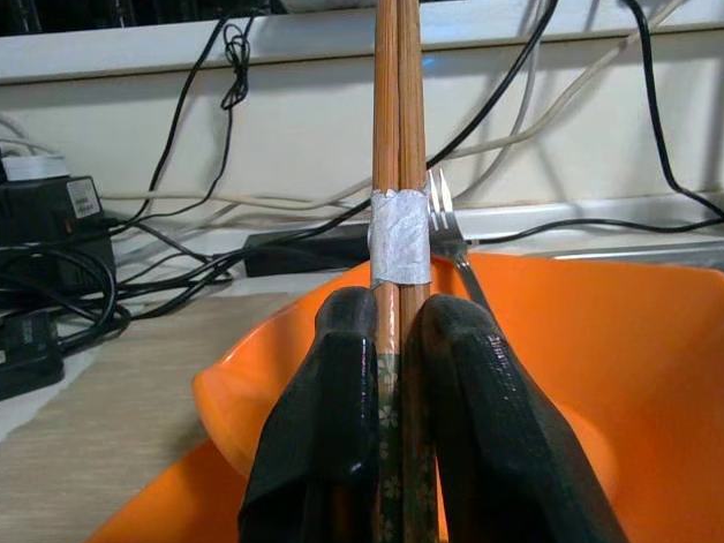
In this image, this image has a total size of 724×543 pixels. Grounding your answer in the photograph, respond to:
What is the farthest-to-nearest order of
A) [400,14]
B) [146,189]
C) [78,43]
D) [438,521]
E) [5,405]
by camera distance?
[146,189], [78,43], [5,405], [400,14], [438,521]

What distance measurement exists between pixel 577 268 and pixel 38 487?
0.898 feet

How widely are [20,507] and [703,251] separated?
549 millimetres

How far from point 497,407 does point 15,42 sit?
22.90 inches

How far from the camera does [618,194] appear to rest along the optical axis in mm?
528

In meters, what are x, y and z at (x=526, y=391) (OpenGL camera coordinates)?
(0.023, -0.017, -0.066)

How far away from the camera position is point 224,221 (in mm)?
515

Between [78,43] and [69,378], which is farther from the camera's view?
[78,43]

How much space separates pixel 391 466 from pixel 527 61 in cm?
48.8

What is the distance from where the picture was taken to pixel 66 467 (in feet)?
0.722

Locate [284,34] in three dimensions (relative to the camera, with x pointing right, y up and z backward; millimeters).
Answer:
(-74, 226, -442)

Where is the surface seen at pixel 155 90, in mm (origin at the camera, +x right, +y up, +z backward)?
(-216, 189, -484)

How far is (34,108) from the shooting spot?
498mm

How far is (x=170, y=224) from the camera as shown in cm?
51.5

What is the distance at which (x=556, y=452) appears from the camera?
59 mm

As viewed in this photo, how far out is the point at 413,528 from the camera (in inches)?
3.19

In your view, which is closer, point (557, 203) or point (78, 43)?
point (78, 43)

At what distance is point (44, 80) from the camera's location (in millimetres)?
477

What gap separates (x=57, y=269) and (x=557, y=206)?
50.7 centimetres

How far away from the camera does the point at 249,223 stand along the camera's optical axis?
1.682 ft

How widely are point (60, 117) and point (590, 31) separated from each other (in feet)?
1.799

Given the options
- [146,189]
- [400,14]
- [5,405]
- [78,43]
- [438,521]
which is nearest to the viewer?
[438,521]
